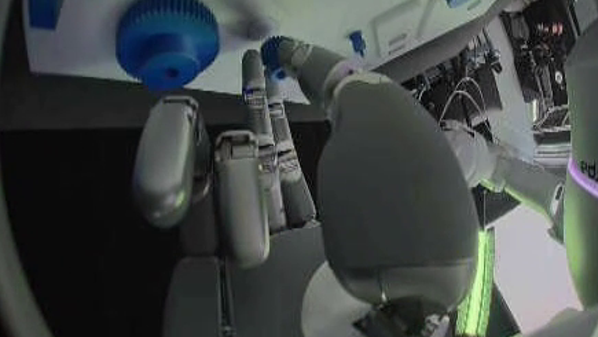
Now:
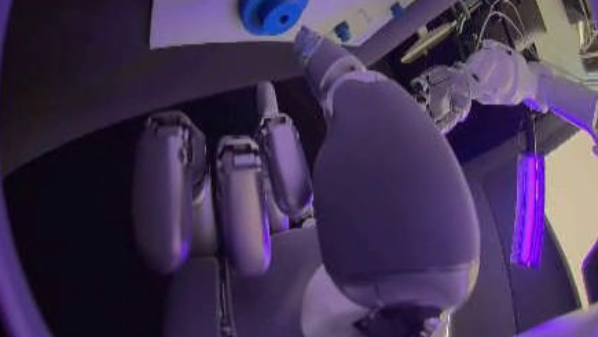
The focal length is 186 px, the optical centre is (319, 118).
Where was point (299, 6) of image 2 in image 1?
[196, 61]
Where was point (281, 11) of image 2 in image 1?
[169, 61]
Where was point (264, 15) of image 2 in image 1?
[145, 60]
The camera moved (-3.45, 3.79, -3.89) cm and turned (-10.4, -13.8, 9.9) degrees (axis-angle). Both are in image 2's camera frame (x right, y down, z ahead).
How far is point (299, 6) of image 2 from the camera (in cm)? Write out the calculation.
In image 1: (196, 61)
Lens distortion: too large to triangulate
Estimated depth: about 13.6 cm
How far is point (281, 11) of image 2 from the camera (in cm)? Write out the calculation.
In image 1: (169, 61)
Lens distortion: too large to triangulate
Estimated depth: about 12.8 cm
